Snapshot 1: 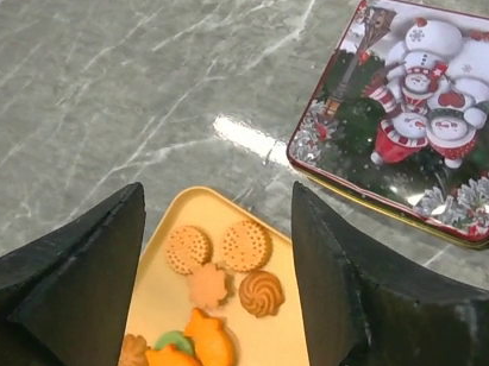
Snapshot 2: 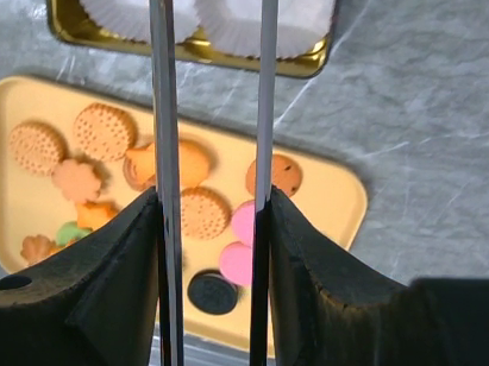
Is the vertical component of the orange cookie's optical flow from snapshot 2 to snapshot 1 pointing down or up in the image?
Down
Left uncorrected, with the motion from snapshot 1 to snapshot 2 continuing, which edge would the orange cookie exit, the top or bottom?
Top
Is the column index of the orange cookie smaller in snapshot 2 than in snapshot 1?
Yes
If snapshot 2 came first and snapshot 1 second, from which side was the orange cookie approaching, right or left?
Left
